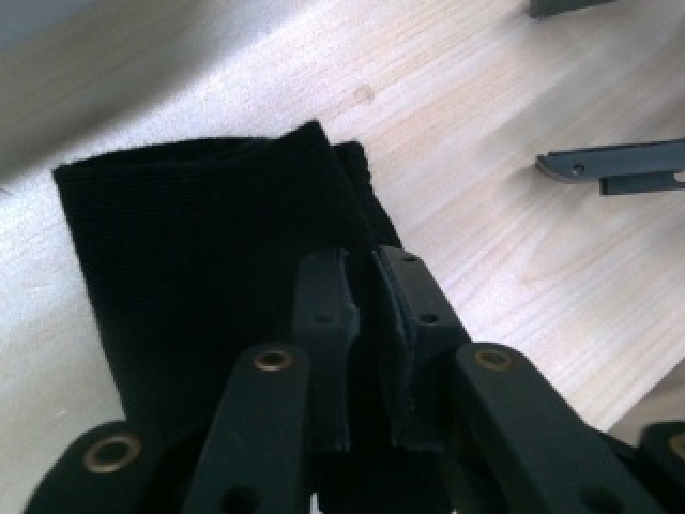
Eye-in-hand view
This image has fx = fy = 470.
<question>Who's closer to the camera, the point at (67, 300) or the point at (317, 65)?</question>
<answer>It's the point at (67, 300).</answer>
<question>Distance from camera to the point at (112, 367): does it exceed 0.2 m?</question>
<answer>no</answer>
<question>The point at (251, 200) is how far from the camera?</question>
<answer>I'd say 0.106 m.</answer>
